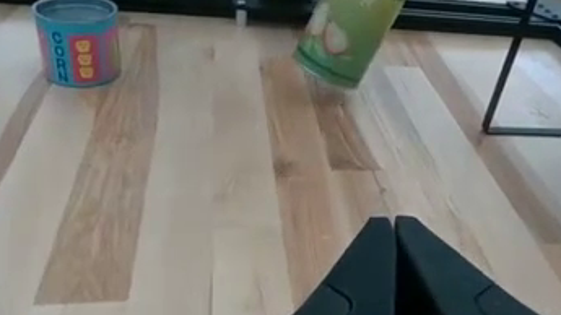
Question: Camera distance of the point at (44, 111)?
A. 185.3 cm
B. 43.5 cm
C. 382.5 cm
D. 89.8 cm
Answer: B.

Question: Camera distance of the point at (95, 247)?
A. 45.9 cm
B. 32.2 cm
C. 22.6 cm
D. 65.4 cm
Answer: B.

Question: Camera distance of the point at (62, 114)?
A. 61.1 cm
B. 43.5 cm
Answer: B.

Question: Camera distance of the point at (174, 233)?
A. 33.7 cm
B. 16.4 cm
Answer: A.

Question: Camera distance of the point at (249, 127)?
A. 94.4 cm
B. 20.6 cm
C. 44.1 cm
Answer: C.

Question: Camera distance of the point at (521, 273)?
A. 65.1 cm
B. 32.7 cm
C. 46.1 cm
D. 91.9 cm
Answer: B.

